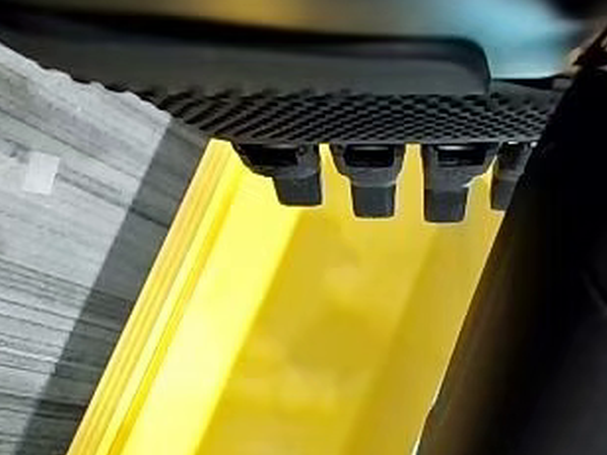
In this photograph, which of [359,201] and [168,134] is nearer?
[359,201]

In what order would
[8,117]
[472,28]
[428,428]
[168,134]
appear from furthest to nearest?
[168,134] > [8,117] > [428,428] > [472,28]

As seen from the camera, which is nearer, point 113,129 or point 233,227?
point 233,227

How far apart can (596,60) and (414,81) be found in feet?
0.064

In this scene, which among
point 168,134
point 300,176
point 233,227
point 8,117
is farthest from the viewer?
point 168,134

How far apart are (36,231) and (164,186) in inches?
5.26

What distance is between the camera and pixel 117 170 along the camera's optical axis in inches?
26.76

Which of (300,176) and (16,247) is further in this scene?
(16,247)

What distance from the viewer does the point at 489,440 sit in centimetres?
6.5

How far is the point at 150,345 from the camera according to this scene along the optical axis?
1.768 ft

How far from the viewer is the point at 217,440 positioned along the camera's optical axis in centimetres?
59.7

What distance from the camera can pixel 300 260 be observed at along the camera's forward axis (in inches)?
23.81

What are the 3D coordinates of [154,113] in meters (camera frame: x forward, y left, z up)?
(0.689, 0.154, 0.121)

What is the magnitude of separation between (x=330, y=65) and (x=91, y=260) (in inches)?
26.04

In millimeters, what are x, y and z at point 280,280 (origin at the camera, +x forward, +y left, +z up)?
(596, 20, -53)

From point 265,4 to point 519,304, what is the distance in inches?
1.51

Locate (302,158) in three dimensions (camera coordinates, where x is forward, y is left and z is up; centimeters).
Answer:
(16.9, 0.0, 1.9)

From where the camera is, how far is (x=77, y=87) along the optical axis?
2.104 ft

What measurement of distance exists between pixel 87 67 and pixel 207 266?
480mm

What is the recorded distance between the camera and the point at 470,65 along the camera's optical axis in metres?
0.060

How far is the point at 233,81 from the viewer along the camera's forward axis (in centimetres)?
7.2

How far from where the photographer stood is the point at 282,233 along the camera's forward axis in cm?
58.4

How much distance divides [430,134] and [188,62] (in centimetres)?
5.0
